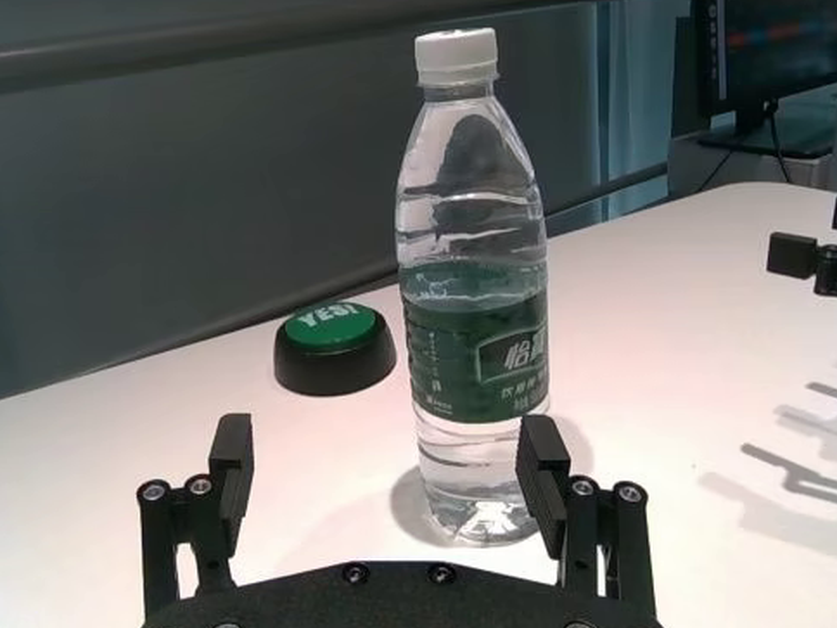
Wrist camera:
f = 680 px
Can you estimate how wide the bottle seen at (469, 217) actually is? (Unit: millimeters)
61 millimeters.

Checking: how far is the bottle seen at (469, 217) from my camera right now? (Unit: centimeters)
27.0 centimeters.

